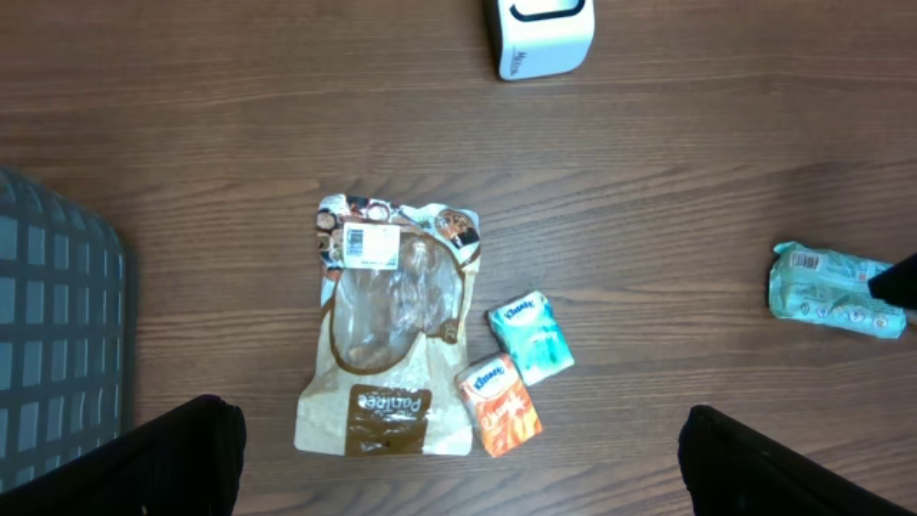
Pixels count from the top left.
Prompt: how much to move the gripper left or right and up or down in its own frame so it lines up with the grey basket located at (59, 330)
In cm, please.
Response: left: 26.1, down: 10.1

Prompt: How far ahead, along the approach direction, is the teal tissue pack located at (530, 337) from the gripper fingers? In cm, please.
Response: 27.0

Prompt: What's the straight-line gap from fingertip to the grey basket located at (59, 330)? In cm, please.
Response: 33.2

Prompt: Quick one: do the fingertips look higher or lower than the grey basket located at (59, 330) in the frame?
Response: lower

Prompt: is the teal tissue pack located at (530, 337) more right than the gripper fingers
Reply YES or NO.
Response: YES

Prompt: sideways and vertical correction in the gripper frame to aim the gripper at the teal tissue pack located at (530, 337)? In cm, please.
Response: right: 6.2, down: 17.2

